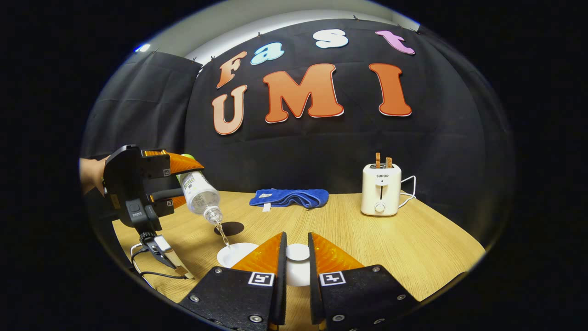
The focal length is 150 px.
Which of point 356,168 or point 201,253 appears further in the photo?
point 356,168

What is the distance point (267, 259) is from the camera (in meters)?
0.094

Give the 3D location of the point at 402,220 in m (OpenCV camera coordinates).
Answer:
(0.280, 0.152, 0.285)

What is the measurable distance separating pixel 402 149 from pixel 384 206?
0.285 metres

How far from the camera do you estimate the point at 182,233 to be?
29.7cm

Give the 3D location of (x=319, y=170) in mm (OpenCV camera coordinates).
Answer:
(96, 5, 583)

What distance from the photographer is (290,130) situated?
57.7 cm

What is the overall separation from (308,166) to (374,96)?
420 millimetres

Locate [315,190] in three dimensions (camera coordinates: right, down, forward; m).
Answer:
(0.080, 0.097, 0.588)

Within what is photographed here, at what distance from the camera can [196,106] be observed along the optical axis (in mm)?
776

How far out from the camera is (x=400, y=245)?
198mm

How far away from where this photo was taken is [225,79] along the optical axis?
670 millimetres

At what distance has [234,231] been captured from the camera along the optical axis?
1.141 feet

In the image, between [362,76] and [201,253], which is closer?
[201,253]

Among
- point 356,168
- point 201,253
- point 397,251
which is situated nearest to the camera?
point 397,251

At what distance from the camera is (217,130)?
0.713m

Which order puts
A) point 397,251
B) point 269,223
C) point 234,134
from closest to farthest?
1. point 397,251
2. point 269,223
3. point 234,134

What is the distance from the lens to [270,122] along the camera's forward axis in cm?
59.7

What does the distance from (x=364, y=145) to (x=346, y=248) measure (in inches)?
16.20

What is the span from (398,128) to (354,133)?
0.588 ft

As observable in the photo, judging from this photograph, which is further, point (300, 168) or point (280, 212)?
point (300, 168)

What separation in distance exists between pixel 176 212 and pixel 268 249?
0.614m

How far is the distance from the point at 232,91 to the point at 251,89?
141 millimetres
